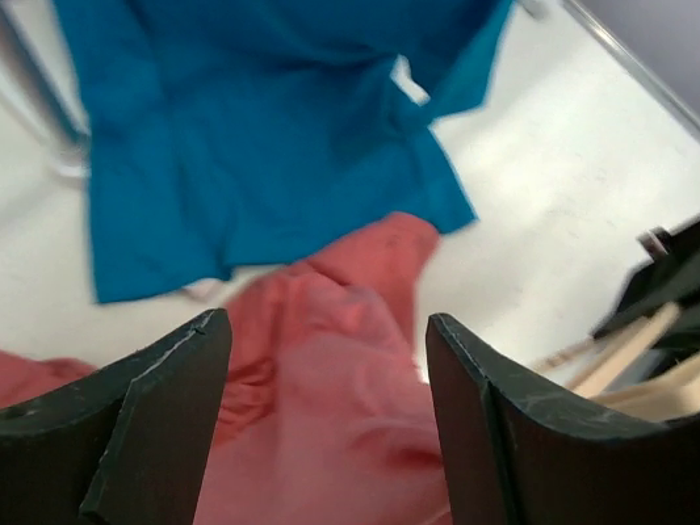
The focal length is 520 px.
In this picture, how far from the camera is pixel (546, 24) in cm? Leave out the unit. 66.4
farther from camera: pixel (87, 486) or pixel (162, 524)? pixel (162, 524)
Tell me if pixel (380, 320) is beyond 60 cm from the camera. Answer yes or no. No
